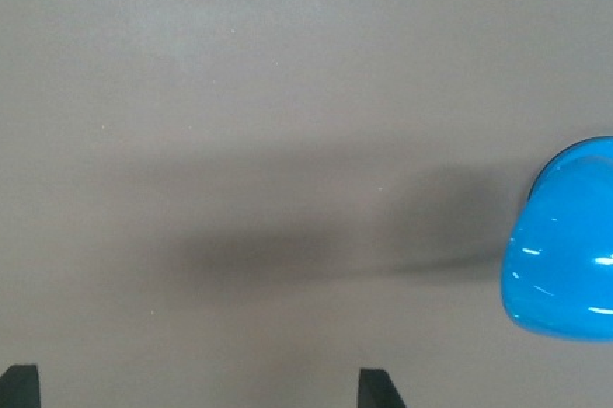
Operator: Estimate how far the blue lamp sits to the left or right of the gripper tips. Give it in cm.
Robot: Right 20.5cm
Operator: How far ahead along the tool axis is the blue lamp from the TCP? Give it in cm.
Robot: 12.9cm
